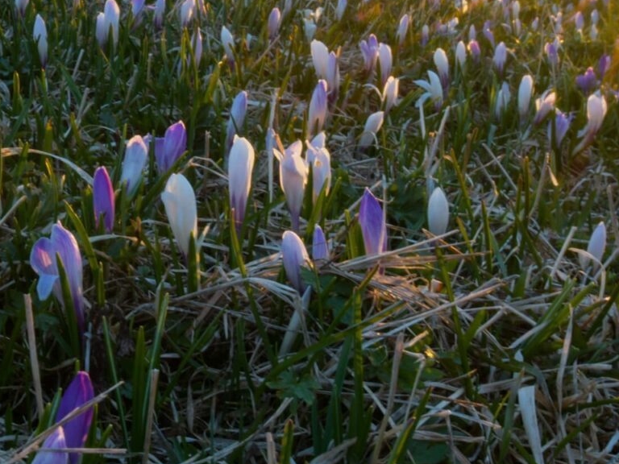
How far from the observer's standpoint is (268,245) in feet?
8.23

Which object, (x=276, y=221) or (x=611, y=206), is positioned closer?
(x=276, y=221)

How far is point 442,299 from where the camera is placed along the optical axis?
2309 mm

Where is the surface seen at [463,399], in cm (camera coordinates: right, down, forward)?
(32, 36, 206)

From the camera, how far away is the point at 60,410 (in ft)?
4.95

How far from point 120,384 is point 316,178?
97 centimetres

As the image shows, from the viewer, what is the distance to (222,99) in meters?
3.42

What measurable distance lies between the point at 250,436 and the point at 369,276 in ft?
1.55

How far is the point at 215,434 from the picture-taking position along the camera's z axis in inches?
76.7

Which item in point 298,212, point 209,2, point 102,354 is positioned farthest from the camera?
point 209,2

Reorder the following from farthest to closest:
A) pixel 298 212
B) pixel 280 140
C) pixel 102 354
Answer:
pixel 280 140 → pixel 298 212 → pixel 102 354

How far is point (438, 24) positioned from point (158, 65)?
2473 mm

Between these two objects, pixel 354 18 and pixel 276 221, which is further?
pixel 354 18

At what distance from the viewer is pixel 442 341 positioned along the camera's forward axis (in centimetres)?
225

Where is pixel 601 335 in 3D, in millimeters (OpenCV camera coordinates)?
(760, 265, 2547)

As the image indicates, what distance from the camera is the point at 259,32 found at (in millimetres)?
4686

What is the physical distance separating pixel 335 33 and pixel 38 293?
345cm

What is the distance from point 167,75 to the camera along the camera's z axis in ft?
11.1

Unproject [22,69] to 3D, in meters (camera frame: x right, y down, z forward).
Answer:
(-1.18, -0.67, 3.35)

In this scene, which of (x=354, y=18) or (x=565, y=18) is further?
(x=565, y=18)

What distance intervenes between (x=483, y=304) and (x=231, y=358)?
716 mm

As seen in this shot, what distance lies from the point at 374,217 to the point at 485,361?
0.45 metres

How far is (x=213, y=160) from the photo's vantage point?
3040mm
